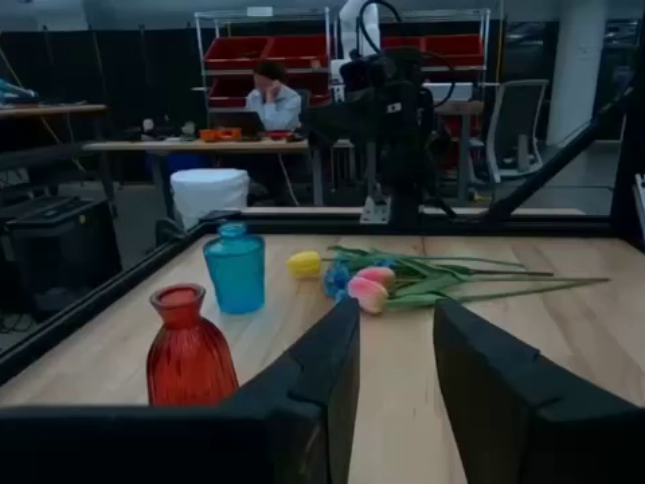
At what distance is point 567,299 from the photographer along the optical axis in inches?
19.50

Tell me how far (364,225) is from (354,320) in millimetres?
667

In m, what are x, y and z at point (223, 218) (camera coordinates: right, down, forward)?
(-0.184, -0.044, 0.839)

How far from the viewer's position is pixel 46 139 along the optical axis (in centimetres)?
343.2

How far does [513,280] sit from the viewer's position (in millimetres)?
550

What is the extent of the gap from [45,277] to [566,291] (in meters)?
2.407

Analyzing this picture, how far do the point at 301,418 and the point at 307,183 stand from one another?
3.313 meters

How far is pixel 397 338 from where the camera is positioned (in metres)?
0.445

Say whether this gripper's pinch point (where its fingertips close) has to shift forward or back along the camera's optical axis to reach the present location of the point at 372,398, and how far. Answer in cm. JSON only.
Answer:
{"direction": "forward", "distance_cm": 25.3}

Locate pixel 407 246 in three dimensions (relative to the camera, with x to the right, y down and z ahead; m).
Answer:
(0.137, 0.008, 0.689)

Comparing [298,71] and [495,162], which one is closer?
[495,162]

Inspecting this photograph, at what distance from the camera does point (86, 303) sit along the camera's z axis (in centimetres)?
53.5

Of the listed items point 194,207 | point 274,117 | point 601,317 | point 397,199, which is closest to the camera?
point 601,317

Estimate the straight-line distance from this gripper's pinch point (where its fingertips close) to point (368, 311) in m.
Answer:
0.386

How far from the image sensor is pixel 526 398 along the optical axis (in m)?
0.058

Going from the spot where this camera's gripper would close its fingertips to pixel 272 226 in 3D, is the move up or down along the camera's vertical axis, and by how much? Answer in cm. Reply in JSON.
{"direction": "up", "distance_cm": 4.7}

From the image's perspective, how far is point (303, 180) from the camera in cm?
331.7

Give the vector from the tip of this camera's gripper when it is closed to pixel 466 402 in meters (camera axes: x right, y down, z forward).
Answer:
(0.007, 0.010, -0.028)

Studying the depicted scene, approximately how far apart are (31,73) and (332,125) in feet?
15.665

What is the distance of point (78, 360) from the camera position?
1.463ft

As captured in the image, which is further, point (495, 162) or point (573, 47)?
point (573, 47)

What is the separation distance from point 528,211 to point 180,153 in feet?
8.749

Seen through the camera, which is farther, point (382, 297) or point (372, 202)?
point (372, 202)

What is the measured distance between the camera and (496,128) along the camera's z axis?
2.827m

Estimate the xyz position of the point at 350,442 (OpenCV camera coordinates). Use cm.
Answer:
(0.6, 4.0, 8.6)

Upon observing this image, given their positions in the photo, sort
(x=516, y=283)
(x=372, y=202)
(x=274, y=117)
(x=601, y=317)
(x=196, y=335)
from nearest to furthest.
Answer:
(x=196, y=335), (x=601, y=317), (x=516, y=283), (x=372, y=202), (x=274, y=117)

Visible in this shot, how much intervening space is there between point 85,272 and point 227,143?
43.97 inches
